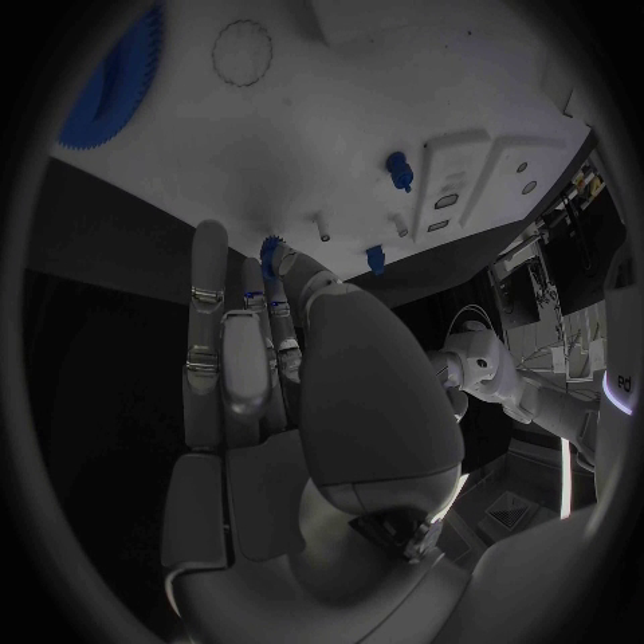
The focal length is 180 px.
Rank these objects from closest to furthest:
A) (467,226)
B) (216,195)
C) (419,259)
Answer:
1. (216,195)
2. (467,226)
3. (419,259)

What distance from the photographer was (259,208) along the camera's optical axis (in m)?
0.111

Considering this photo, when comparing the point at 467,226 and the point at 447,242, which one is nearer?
the point at 467,226

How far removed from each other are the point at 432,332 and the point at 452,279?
30.70 inches

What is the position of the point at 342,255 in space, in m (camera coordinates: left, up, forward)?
(-0.029, 0.059, 0.198)

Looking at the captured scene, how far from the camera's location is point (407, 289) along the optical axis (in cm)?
39.8

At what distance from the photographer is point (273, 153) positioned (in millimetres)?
79

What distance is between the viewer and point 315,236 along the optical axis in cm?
15.7

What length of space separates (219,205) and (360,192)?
0.099m

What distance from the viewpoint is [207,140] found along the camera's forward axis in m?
0.060

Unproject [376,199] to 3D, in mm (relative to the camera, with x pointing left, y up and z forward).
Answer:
(-47, 78, 127)

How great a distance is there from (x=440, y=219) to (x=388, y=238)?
0.194 feet

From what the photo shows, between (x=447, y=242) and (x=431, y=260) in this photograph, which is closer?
(x=447, y=242)

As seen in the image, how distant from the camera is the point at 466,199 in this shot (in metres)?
0.124

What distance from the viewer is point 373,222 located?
0.153m

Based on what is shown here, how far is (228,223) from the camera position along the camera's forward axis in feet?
0.370

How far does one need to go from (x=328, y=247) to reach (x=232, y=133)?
0.126 metres

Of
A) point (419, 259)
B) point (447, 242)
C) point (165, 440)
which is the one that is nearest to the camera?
point (447, 242)

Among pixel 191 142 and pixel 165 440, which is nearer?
pixel 191 142

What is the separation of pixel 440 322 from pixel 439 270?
0.936 m

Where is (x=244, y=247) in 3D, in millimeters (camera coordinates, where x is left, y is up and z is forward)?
(61, 50, 142)

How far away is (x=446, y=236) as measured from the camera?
7.55 inches

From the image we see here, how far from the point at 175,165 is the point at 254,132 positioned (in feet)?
0.145
